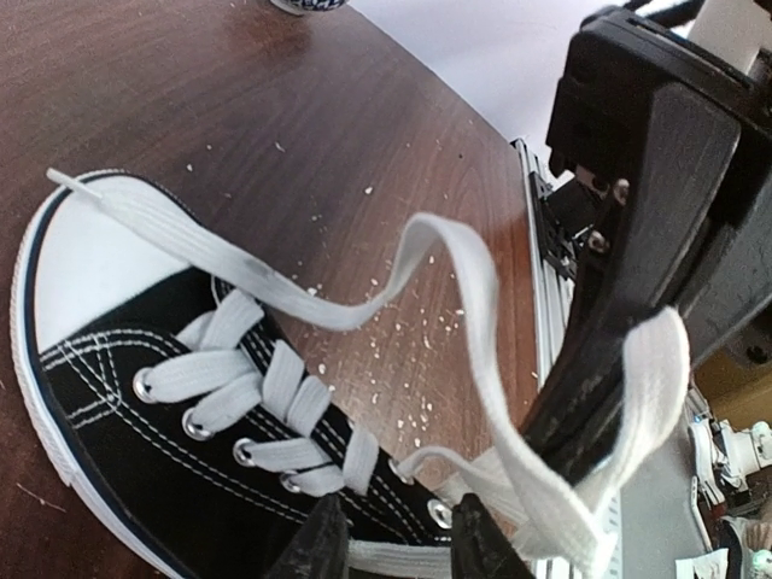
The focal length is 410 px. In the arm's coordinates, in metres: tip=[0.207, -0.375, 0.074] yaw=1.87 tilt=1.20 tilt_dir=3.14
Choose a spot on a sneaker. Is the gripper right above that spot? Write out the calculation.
Sneaker: at (110, 399)
Spot straight below the gripper: (400, 512)
Offset right in the image ≈ -0.074 m
Offset up in the image ≈ 0.017 m
Image right, in the arm's axes = (cos(yaw), sin(yaw)) = (cos(1.87), sin(1.87)) = (-0.295, 0.956)
Image up, in the arm's axes = (-sin(yaw), cos(yaw)) = (-0.956, -0.295)
Move = offset right · image right + offset up · image up = -0.074 · (-0.295, 0.956) + 0.017 · (-0.956, -0.295) = (0.006, -0.076) m
Goal = tip + move = (0.207, -0.375) + (0.006, -0.076) = (0.213, -0.451) m
Length of the move = √(0.006² + (-0.076)²) = 0.076 m
Lined up (within 0.02 m)? 0.076 ≥ 0.02, so no
